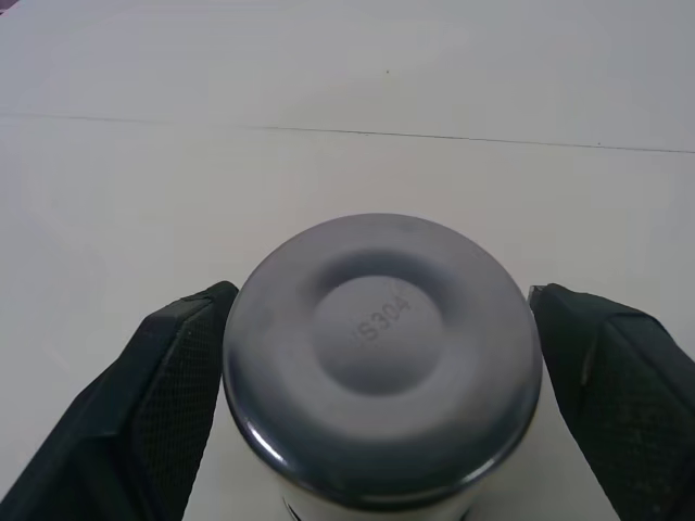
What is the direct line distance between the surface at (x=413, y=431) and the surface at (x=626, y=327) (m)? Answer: 0.038 m
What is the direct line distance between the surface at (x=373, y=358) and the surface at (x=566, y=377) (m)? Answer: 0.036 m
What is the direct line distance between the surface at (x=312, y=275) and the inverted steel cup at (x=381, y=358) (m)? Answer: 0.019 m
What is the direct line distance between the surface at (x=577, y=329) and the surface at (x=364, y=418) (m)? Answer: 0.040 m
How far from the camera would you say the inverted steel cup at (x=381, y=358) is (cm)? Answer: 6.6 cm
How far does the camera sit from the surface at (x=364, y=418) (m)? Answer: 0.061 m
